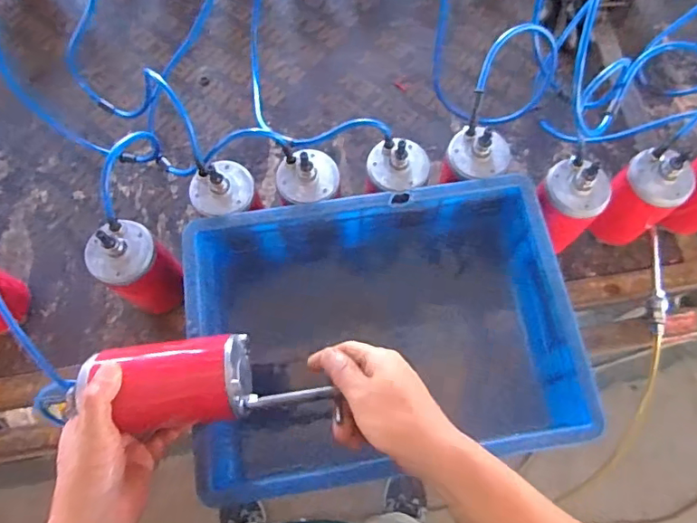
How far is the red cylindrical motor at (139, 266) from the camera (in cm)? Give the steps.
Edges: (91, 235), (183, 301)
Physical span ≈ 13.5 cm
Span in the image = √((183 − 91)² + (301 − 235)²) = 113 px
Focal length ≈ 520 px
Depth = focal length × physical span ÷ span in the image = 520 × 13.5 ÷ 113 = 62.1 cm
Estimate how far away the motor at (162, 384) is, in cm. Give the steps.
Edges: (76, 400), (251, 378)
Physical span ≈ 16.4 cm
Span in the image = √((251 − 76)² + (400 − 378)²) = 176 px
Depth = focal length × physical span ÷ span in the image = 520 × 16.4 ÷ 176 = 48.5 cm
